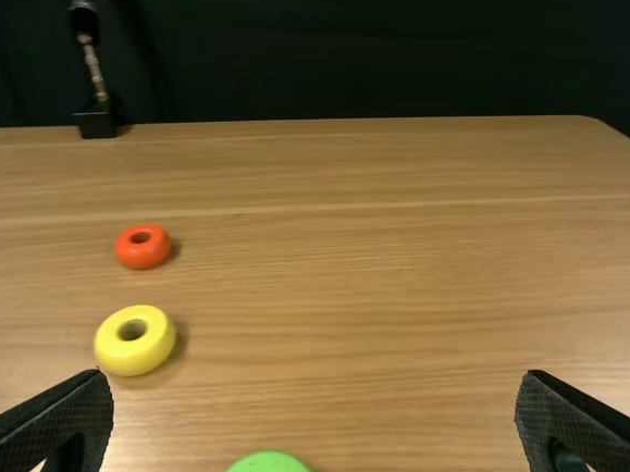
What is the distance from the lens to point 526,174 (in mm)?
475

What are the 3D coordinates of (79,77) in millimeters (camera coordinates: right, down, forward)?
(-370, -250, 659)

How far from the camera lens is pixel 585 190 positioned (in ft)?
1.467

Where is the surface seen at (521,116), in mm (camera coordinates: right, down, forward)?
(303, -175, 618)

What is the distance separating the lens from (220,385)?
0.258 m

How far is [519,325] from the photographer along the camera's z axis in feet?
0.975

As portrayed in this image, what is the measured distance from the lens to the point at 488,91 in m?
0.651

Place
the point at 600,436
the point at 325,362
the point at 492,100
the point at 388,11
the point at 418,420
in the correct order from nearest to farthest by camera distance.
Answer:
the point at 600,436 → the point at 418,420 → the point at 325,362 → the point at 388,11 → the point at 492,100

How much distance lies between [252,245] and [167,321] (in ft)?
0.384

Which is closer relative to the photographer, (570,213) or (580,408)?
(580,408)

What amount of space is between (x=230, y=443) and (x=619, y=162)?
53.3 centimetres

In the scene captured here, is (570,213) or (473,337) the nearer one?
(473,337)

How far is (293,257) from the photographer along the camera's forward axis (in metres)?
0.356

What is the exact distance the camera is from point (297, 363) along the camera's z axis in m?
0.271

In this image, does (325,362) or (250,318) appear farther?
(250,318)

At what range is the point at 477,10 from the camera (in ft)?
1.934

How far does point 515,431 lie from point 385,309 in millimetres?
111

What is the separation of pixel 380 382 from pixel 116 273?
22.3 cm

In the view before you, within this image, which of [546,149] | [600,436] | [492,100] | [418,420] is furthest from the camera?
[492,100]

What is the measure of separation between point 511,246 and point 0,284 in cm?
42.5

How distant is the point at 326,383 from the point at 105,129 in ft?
1.516

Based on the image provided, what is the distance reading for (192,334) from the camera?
28.9 cm

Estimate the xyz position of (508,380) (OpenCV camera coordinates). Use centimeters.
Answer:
(12.0, 9.0, 26.1)
